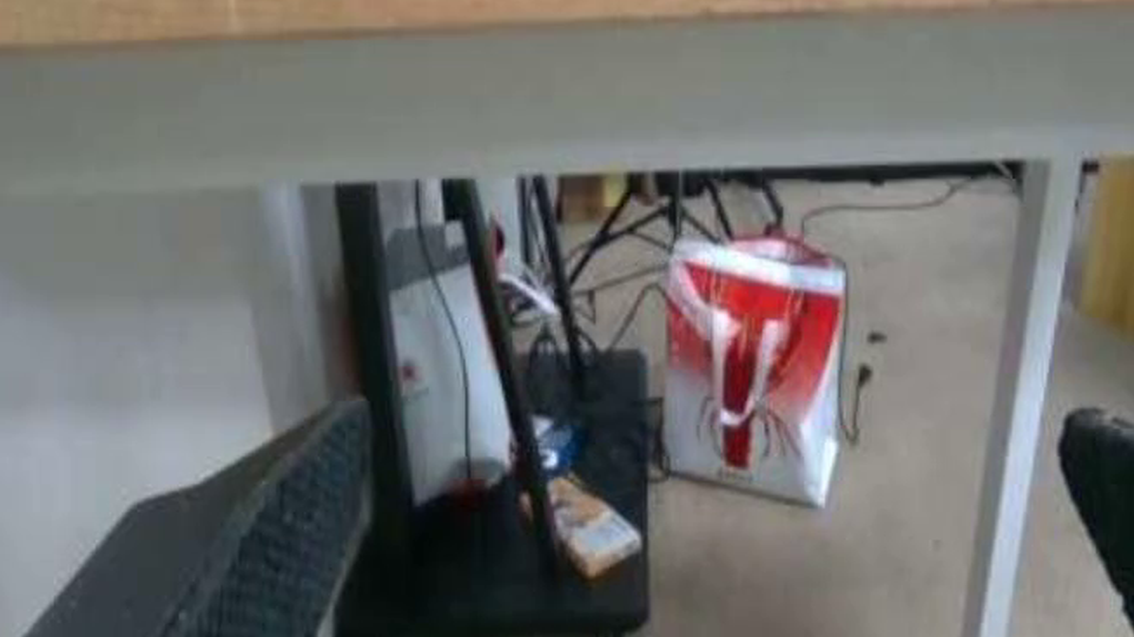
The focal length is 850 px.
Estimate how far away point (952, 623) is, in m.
1.145
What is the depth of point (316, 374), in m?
1.038
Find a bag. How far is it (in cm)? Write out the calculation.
Position in the image: (756, 306)
Opposite edges: (667, 366), (837, 373)
Span in pixels = sqrt((837 - 667)^2 + (373 - 366)^2) = 170 px
Physical span ≈ 27.2 cm
Distance from the camera = focal length * physical span / span in pixels = 850 * 27.2 / 170 = 136.0 cm
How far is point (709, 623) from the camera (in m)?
1.166
